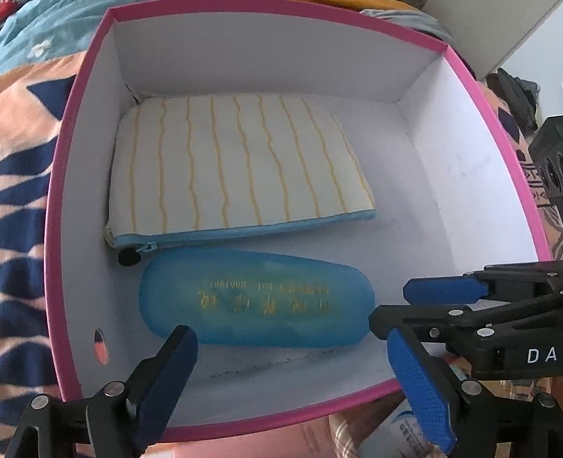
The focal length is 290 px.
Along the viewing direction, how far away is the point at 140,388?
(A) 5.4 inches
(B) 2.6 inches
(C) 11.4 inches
B
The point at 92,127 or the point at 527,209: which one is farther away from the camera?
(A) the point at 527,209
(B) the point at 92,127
A
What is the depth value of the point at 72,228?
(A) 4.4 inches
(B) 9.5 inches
A
